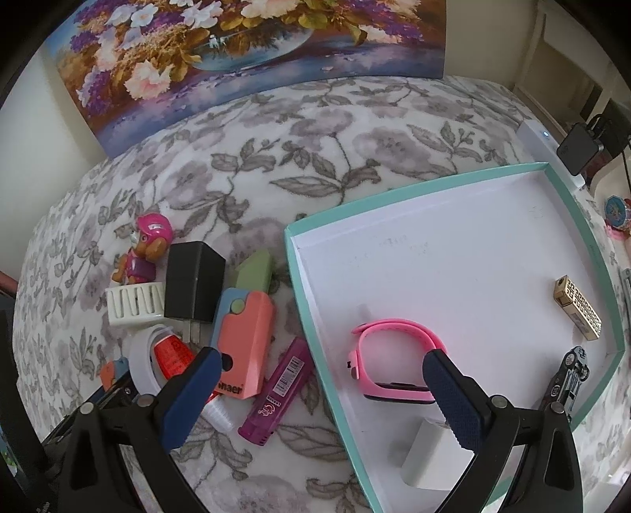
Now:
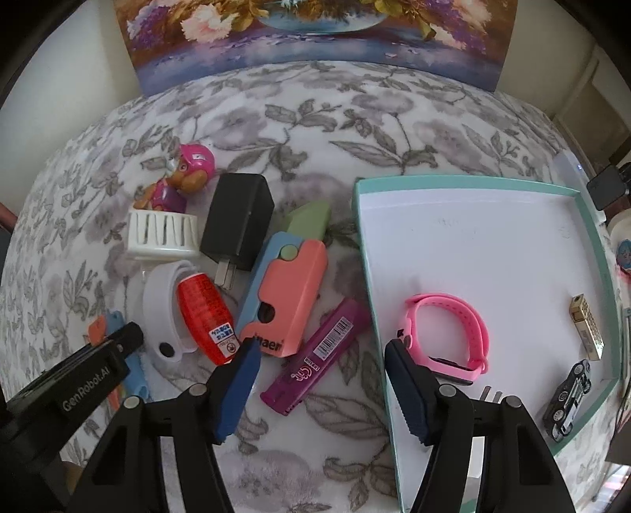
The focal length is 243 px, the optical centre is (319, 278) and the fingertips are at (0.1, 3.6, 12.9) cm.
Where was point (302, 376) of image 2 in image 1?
[267, 412]
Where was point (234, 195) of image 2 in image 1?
[182, 265]
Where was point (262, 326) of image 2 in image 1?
[225, 374]
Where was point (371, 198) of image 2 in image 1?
[307, 237]
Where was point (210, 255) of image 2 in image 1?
[174, 318]
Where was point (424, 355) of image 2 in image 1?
[372, 383]
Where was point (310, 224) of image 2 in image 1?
[253, 276]
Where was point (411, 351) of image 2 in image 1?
[360, 381]
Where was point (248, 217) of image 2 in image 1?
[196, 283]
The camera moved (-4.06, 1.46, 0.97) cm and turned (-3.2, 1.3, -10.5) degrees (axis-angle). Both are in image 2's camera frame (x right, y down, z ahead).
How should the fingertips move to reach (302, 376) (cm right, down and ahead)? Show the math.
Match in image 1: (267, 412)
Lens distortion: too large to triangulate
Depth by eye ≈ 12.9 cm
Right of the camera ≈ -1.0 cm
Down from the camera ≈ 5.6 cm
Offset = (right, down, depth) - fingertips = (-1.0, 5.6, 12.9) - (0.1, 3.6, 12.9) = (-1.1, 2.0, 0.0) cm
Between the fingers? no
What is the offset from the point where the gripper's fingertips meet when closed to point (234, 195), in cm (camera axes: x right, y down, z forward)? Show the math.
Match in image 1: (182, 265)
Lens distortion: too large to triangulate
Depth by eye ≈ 12.9 cm
Right of the camera ≈ -5.0 cm
Down from the camera ≈ -4.8 cm
Offset = (right, down, depth) - fingertips = (-5.0, -4.8, 12.9) - (0.1, 3.6, 12.9) = (-5.1, -8.4, 0.0) cm
Between the fingers? no
